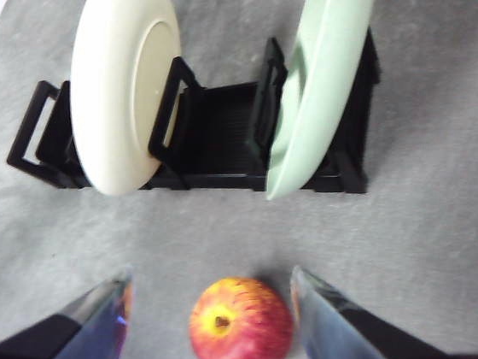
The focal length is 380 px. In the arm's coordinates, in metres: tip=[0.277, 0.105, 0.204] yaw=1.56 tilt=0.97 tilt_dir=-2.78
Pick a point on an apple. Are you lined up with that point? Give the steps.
Apple: at (240, 326)
Spot straight below the gripper: (334, 353)
Error right in the picture ≈ -0.047 m
Error up in the picture ≈ 0.010 m
Picture right, in the arm's axes = (cos(yaw), sin(yaw)) = (cos(1.56), sin(1.56)) = (0.011, 1.000)
Picture up, in the arm's axes = (-sin(yaw), cos(yaw)) = (-1.000, 0.011)
Move = error right * picture right + error up * picture up = -0.047 * (0.011, 1.000) + 0.010 * (-1.000, 0.011) = (-0.011, -0.047) m
Target = tip + move = (0.277, 0.105) + (-0.011, -0.047) = (0.266, 0.058) m
Distance to move = sqrt((-0.011)^2 + (-0.047)^2) = 0.048 m
Lined up (within 0.02 m)? 0.048 >= 0.02, so no
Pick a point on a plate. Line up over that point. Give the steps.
Plate: at (126, 42)
Spot straight below the gripper: (334, 353)
Error right in the picture ≈ -0.083 m
Error up in the picture ≈ 0.192 m
Picture right, in the arm's axes = (cos(yaw), sin(yaw)) = (cos(1.56), sin(1.56)) = (0.011, 1.000)
Picture up, in the arm's axes = (-sin(yaw), cos(yaw)) = (-1.000, 0.011)
Move = error right * picture right + error up * picture up = -0.083 * (0.011, 1.000) + 0.192 * (-1.000, 0.011) = (-0.193, -0.081) m
Target = tip + move = (0.277, 0.105) + (-0.193, -0.081) = (0.084, 0.024) m
Distance to move = sqrt((-0.193)^2 + (-0.081)^2) = 0.209 m
Lined up before the move (within 0.02 m)? 0.209 >= 0.02, so no
